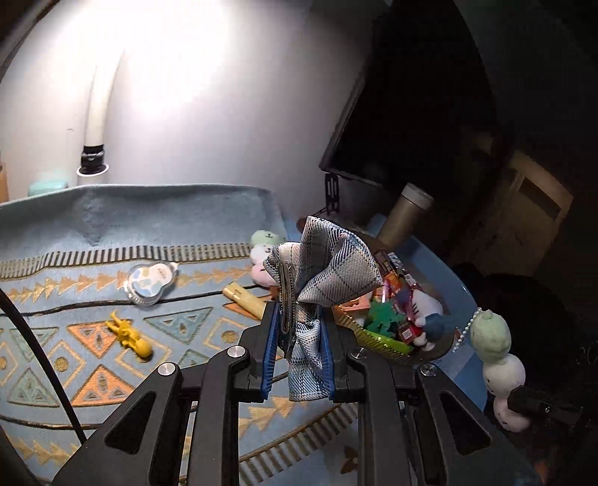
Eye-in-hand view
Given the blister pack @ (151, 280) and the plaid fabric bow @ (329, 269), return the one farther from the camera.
The blister pack lies farther out.

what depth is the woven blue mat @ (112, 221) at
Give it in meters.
About 0.227 meters.

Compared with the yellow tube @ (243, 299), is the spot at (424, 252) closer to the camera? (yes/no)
No

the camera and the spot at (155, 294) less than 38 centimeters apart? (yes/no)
Yes

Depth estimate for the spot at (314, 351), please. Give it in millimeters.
Approximately 97 millimeters.

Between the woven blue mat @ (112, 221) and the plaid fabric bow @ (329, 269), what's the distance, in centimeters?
About 29.0 centimeters apart.

